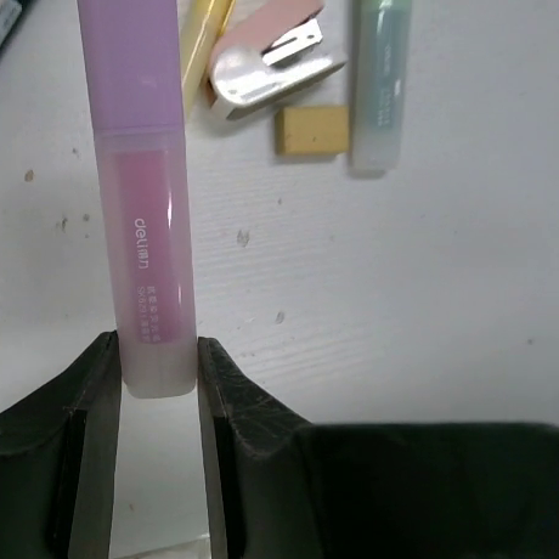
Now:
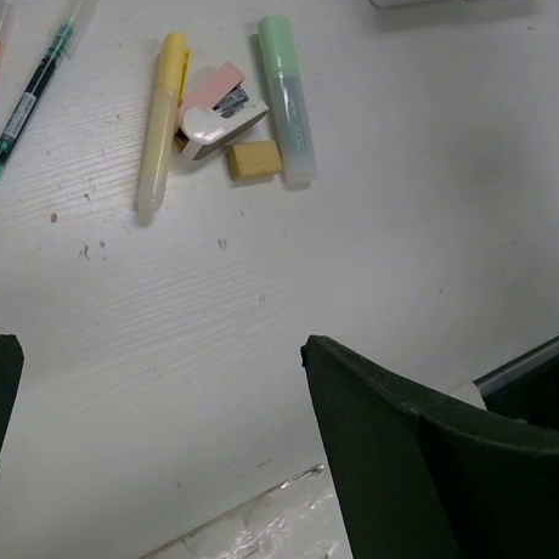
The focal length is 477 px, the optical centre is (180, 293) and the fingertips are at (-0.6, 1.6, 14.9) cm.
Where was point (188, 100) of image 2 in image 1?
[233, 32]
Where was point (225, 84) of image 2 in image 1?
[290, 15]
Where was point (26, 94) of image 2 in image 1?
[9, 0]
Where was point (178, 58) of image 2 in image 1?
out of view
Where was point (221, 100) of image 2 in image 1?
[278, 40]
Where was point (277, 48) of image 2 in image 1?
out of view
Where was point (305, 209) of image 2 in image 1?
[368, 209]
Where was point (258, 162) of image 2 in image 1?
[315, 136]
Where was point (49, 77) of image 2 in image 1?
out of view
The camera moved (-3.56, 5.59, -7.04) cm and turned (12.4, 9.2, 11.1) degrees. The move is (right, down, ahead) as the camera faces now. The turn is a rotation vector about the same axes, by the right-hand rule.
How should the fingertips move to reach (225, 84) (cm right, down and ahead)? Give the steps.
In image 1: (290, 15)
Lens distortion: small
Without the rotation = (290, 15) rotated by (-12.4, -9.2, -11.1) degrees = (165, 135)
Shift in x = 165 − 225 = -60 px
Pixels from centre = 165 − 180 = -15 px
Depth = (focal length × move right − pixels from centre × move ahead) ÷ shift = (477 × (-3.56) − (-15) × (-7.04)) ÷ (-60) = (-1698.12 − 105.6) ÷ (-60) = -1803.72 ÷ (-60) = 30.1 cm
Right of the camera = (x − centre x) × depth ÷ focal length = (225 − 180) × 30.1 ÷ 477 = 2.8 cm
Down from the camera = (y − centre y) × depth ÷ focal length = (84 − 293) × 30.1 ÷ 477 = -13.2 cm
From the fingertips = (right, down, depth) − fingertips = (2.8, -13.2, 30.1) − (-0.6, 1.6, 14.9) = (3.4, -14.8, 15.2) cm
Between the fingers? no
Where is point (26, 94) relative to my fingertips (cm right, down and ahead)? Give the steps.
In image 1: (9, 0)
Lens distortion: small
Without the rotation = (9, 0) rotated by (-12.4, -9.2, -11.1) degrees = (-106, 153)
Shift in x = -106 − 26 = -132 px
Pixels from centre = -106 − 180 = -286 px
Depth = (focal length × move right − pixels from centre × move ahead) ÷ shift = (477 × (-3.56) − (-286) × (-7.04)) ÷ (-132) = (-1698.12 − 2013.44) ÷ (-132) = -3711.56 ÷ (-132) = 28.1 cm
Right of the camera ≈ -9.2 cm
Down from the camera ≈ -11.9 cm
From the fingertips = (right, down, depth) − fingertips = (-9.2, -11.9, 28.1) − (-0.6, 1.6, 14.9) = (-8.6, -13.5, 13.2) cm
Between the fingers? no
